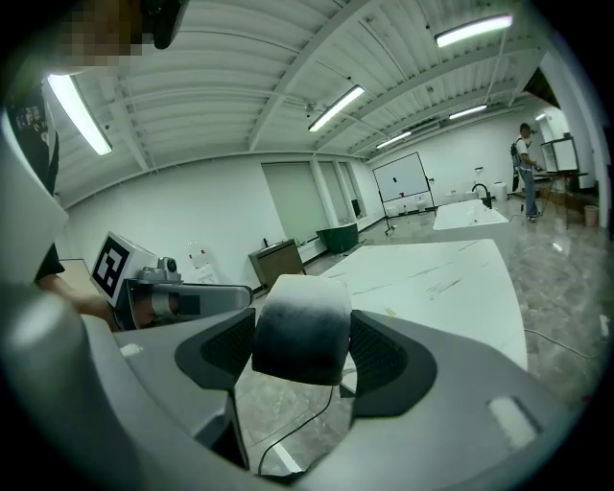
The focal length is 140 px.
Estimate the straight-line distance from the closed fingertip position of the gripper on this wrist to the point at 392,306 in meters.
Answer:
0.366

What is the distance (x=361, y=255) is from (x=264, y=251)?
1.878 meters

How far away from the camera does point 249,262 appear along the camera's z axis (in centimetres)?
269.1

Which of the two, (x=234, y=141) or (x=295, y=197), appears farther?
(x=295, y=197)

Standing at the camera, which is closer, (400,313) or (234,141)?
(400,313)

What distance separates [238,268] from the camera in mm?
2557

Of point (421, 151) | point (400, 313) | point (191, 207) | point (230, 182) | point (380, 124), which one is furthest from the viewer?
point (421, 151)

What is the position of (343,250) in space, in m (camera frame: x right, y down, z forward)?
(0.909, 0.224, 3.324)

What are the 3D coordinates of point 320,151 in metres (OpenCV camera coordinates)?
(0.451, -2.573, 3.737)

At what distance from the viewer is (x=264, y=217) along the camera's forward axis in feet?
9.592

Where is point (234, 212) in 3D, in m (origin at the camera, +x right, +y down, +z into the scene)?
(-1.337, -0.547, 2.570)

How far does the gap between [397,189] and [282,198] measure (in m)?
2.841

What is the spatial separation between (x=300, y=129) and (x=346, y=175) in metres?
2.570

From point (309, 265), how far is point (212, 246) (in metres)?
2.027

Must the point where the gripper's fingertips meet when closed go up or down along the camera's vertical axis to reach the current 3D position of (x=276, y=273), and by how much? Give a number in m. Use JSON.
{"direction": "down", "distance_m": 0.518}

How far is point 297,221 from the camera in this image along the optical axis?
3.518m

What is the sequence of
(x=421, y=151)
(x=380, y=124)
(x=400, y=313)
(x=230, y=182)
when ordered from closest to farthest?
(x=400, y=313), (x=230, y=182), (x=380, y=124), (x=421, y=151)

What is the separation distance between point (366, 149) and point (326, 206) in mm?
2940

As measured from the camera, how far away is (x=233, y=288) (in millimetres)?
145

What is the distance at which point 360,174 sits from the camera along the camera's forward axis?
4.992 m

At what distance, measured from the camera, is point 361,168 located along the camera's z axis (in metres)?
5.095

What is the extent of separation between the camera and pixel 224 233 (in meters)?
2.440

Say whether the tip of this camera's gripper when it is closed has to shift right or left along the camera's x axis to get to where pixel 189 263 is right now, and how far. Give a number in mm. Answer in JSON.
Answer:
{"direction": "left", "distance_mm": 1933}

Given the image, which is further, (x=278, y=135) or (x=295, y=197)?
(x=295, y=197)

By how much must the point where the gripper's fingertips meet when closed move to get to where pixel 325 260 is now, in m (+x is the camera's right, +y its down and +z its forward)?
(0.473, 0.381, 3.139)

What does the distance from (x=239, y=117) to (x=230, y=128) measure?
291 millimetres

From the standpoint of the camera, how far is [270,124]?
222.9cm
